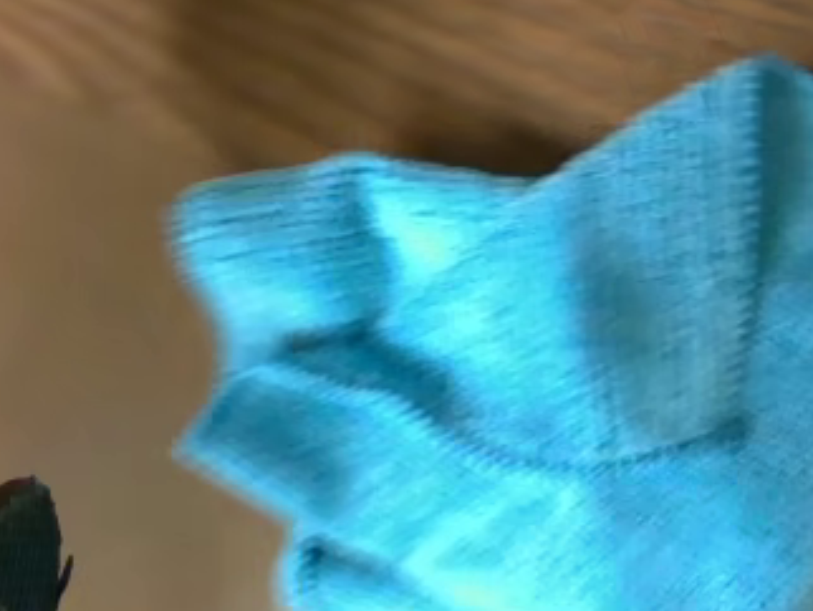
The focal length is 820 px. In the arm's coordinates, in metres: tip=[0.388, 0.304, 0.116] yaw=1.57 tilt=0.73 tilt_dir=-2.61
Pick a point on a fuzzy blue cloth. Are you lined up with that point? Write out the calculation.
Fuzzy blue cloth: pixel (541, 415)
Spot straight below the gripper: (618, 486)
Gap right in the picture ≈ -0.015 m
Gap up in the picture ≈ 0.015 m
Picture right, in the arm's axes = (cos(yaw), sin(yaw)) = (cos(1.57), sin(1.57)) = (0.001, 1.000)
Picture up, in the arm's axes = (-sin(yaw), cos(yaw)) = (-1.000, 0.001)
Move = gap right * picture right + gap up * picture up = -0.015 * (0.001, 1.000) + 0.015 * (-1.000, 0.001) = (-0.015, -0.015) m
Target = tip + move = (0.388, 0.304) + (-0.015, -0.015) = (0.373, 0.289) m
Length of the move = sqrt((-0.015)^2 + (-0.015)^2) = 0.021 m
Lined up (within 0.02 m)? 0.021 >= 0.02, so no
